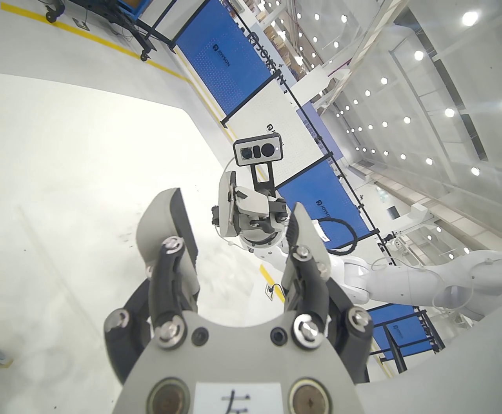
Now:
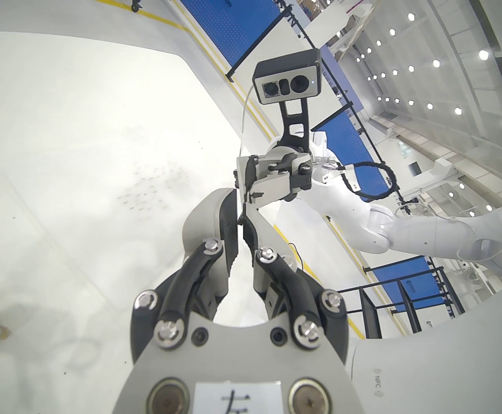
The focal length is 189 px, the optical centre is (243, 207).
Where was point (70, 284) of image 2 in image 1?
[68, 315]
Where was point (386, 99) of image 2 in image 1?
[363, 150]
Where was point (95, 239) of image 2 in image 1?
[94, 273]
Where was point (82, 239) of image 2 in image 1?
[83, 273]
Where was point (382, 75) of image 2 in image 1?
[359, 129]
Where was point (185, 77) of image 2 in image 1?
[186, 129]
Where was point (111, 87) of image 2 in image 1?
[123, 136]
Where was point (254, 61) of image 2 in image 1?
[246, 112]
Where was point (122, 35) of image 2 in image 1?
[130, 80]
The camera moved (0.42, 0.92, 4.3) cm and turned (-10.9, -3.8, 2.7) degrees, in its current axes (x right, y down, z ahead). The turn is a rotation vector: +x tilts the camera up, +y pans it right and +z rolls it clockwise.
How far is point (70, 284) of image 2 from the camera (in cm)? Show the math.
In image 1: (68, 315)
Lens distortion: too large to triangulate
Depth by eye ~ 19.0 cm
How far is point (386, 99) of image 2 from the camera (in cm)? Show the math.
In image 1: (363, 150)
Lens distortion: too large to triangulate
Depth by eye ~ 575.7 cm
